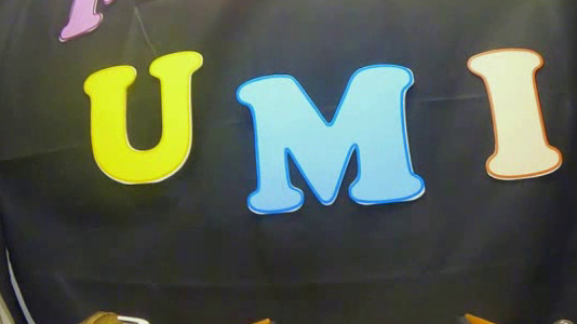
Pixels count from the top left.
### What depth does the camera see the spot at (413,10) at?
Approximately 0.648 m

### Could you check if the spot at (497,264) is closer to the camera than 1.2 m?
Yep

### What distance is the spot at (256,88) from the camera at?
Approximately 0.690 m

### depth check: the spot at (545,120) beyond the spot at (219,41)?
Nope

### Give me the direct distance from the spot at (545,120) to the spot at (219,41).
Approximately 0.727 m

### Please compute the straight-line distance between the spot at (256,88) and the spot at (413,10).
Approximately 0.383 m

